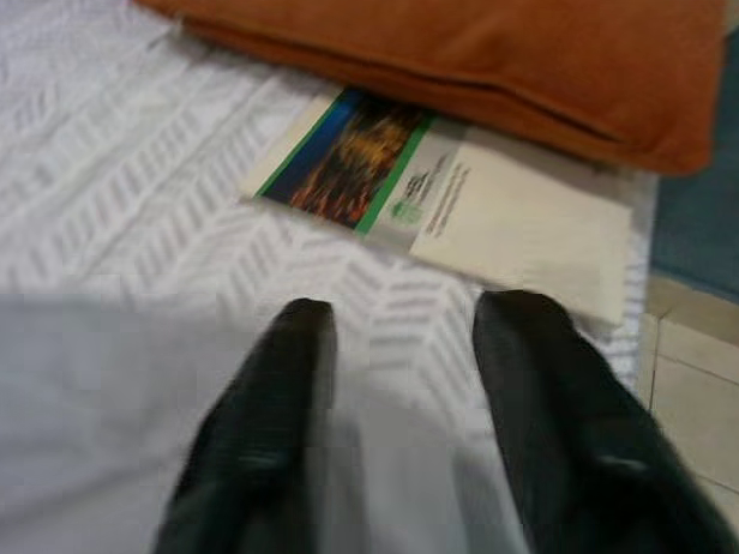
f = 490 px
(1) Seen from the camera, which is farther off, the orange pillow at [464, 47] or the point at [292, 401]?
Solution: orange pillow at [464, 47]
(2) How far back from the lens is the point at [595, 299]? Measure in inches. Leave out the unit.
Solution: 12.7
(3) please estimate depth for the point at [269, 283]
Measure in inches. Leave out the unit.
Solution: 12.6
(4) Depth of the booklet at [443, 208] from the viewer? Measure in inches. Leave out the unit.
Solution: 14.2
